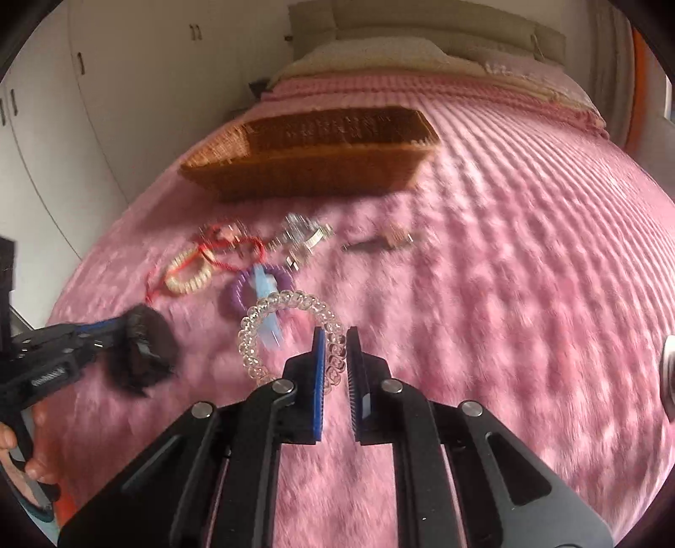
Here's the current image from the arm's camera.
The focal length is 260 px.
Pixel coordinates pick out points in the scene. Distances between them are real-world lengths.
The direct distance between point 235,94 and point 437,180 works out to 192.0 centimetres.
The distance from the camera to point 417,67 is 79.5 centimetres.
In this photo, of point 437,180 and point 235,94, the one closer to the camera is point 437,180.
Looking at point 217,420 and point 179,336, the camera sits closer to point 217,420.
Measured point to point, point 364,99 and point 217,420 are 80.9 centimetres apart.
Between point 364,99 and point 262,87, the one that comes first in depth is point 364,99.
